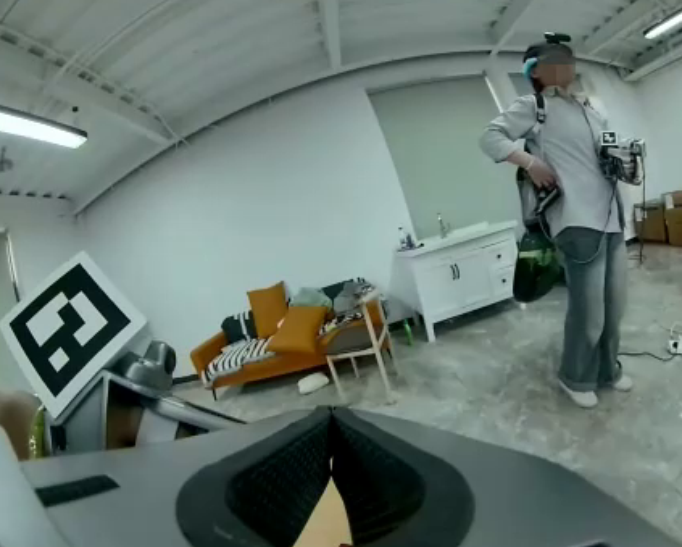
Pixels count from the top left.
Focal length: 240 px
depth of point column 370, row 326 (m): 1.3
spatial distance point column 411, row 115 to point column 249, row 257 (m): 2.3
range point column 265, row 334 to point column 436, row 141 (m): 2.6
point column 265, row 334 distance to camera (m): 2.2
